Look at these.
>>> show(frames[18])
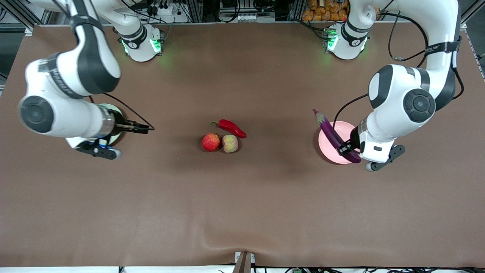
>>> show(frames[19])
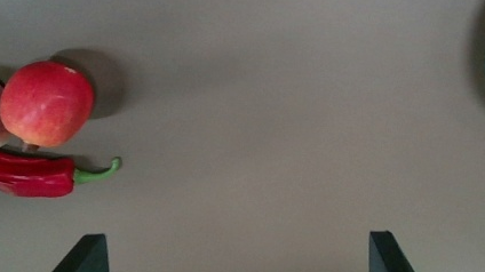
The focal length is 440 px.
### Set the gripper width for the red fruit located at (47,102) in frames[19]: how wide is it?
7.5 cm

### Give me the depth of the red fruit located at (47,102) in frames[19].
38.5 cm

